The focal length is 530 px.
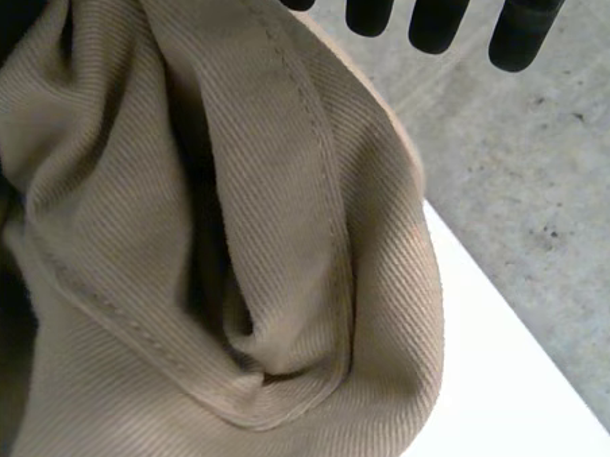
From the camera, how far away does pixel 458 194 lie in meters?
0.576

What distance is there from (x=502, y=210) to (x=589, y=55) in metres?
0.171

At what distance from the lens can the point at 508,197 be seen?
0.552 m

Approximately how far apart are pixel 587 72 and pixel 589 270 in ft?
0.629

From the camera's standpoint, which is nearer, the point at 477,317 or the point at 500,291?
the point at 477,317

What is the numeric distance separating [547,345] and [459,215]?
0.153 metres

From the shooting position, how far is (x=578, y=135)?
0.521 m

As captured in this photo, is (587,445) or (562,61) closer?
(587,445)

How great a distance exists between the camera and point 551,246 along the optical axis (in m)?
0.533

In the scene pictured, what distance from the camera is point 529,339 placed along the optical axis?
51.5 centimetres

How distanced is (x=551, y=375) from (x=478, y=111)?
0.269 m

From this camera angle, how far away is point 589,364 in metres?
0.518

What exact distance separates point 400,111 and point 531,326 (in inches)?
10.50

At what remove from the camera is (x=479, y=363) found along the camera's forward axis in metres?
0.342

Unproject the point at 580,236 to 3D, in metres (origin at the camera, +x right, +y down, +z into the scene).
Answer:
(0.265, 0.007, 0.521)

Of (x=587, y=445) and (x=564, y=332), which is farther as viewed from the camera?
(x=564, y=332)

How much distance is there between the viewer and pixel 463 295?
427 mm

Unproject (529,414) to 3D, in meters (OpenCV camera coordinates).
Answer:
(0.144, 0.119, 0.354)

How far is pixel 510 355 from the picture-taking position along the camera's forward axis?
416 millimetres

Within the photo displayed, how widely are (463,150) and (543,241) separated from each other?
0.123 meters

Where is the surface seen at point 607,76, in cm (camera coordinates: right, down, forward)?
(28.9, -14.6, 50.8)
